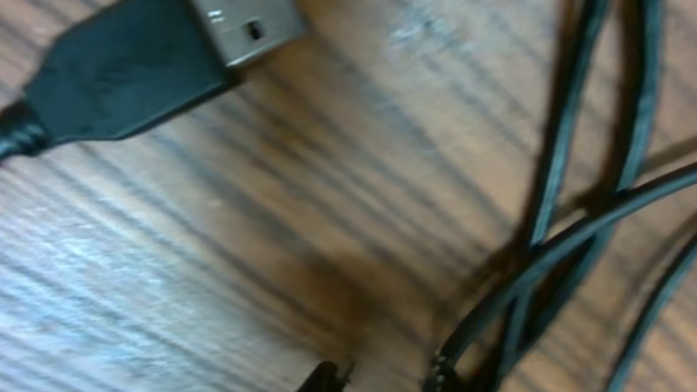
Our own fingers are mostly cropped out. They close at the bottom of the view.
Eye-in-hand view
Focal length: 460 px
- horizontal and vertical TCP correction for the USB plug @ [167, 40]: 28 millimeters to the left, 67 millimeters up.
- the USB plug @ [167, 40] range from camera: 60 millimeters.
